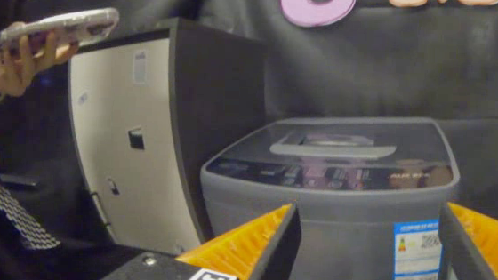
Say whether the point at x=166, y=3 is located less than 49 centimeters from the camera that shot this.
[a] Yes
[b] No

b

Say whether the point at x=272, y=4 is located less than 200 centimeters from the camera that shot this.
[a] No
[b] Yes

b

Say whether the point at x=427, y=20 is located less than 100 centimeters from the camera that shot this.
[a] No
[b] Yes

b

